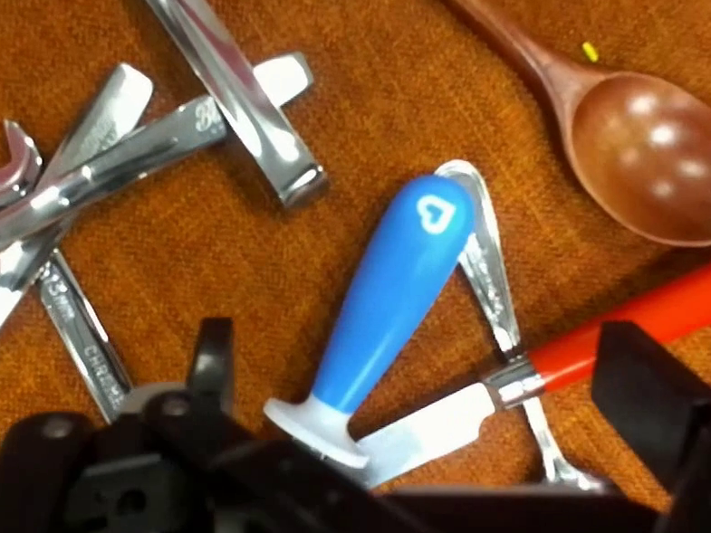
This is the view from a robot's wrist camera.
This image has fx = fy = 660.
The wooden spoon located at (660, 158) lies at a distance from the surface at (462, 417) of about 4.0 inches.
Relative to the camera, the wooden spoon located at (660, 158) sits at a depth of 8.3 inches.
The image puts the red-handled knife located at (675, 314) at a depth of 8.4 inches.
